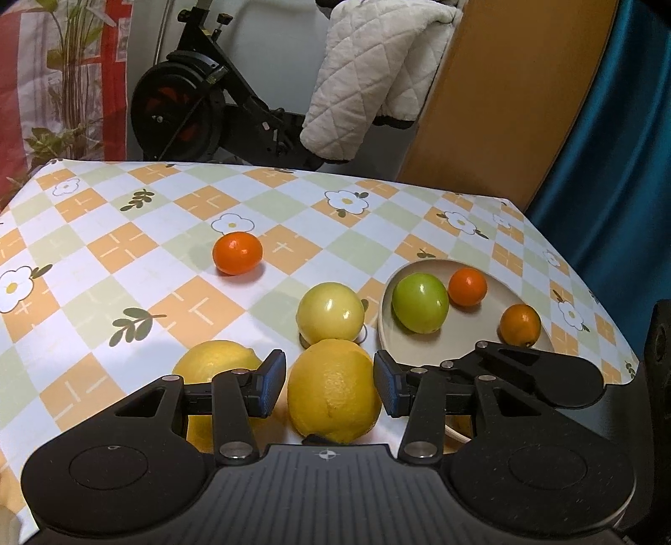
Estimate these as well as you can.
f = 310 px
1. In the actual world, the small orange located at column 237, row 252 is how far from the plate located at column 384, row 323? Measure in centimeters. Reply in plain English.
They're about 12.3 cm apart.
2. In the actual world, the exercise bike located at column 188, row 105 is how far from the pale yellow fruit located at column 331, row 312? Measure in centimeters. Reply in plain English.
They're about 107.2 cm apart.
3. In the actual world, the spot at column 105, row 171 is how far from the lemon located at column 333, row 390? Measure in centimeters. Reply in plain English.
They're about 39.9 cm apart.
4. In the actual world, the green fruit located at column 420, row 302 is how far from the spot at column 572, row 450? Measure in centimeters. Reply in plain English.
They're about 18.0 cm apart.
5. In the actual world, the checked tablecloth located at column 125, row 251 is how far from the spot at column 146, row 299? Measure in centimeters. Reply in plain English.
They're about 6.4 cm apart.
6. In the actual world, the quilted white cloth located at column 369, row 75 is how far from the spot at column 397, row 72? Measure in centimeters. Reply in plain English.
They're about 7.0 cm apart.
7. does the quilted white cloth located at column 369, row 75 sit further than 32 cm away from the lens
yes
